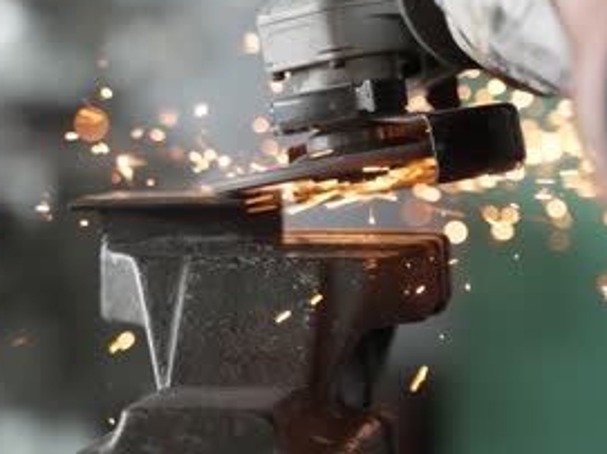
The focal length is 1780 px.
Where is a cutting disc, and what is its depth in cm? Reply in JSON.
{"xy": [435, 142], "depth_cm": 71.2}
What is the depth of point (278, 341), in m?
0.781
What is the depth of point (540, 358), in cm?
84.6
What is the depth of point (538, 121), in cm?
84.5
